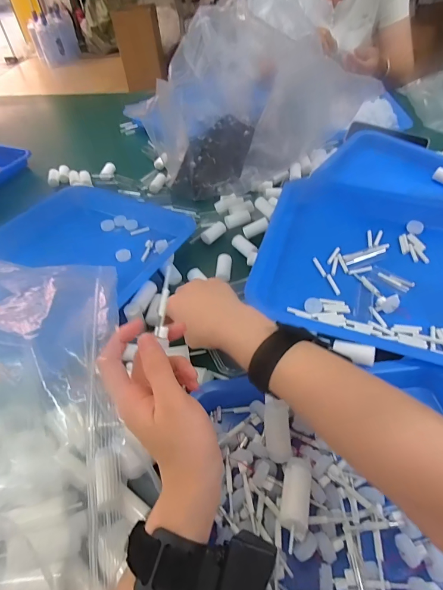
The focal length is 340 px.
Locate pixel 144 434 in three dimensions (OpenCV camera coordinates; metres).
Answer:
(-0.052, 0.094, 0.230)

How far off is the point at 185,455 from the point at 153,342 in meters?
0.08

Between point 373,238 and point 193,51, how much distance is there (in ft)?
1.36

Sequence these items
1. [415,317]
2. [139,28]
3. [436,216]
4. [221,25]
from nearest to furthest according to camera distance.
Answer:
1. [415,317]
2. [436,216]
3. [221,25]
4. [139,28]

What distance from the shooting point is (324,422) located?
237 mm

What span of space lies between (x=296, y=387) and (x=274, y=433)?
0.07m

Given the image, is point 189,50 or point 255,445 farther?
point 189,50

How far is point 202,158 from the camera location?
2.147ft

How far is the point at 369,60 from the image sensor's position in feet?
2.67

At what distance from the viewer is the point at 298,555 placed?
0.866 feet

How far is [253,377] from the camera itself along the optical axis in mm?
283

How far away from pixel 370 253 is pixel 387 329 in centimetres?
12.0

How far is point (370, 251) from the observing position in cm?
46.4

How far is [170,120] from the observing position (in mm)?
587

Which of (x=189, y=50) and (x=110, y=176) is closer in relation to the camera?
(x=189, y=50)

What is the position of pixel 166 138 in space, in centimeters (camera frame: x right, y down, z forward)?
(-9.4, -26.7, 58.3)

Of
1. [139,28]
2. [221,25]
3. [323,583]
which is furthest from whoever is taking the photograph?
[139,28]

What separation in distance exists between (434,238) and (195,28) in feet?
1.56

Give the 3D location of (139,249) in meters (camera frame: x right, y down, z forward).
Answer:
(-0.125, -0.069, 0.520)

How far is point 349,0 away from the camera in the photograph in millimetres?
948

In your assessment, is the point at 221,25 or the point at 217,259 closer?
the point at 217,259

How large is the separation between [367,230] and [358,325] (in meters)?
0.17

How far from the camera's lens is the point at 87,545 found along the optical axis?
0.28 m
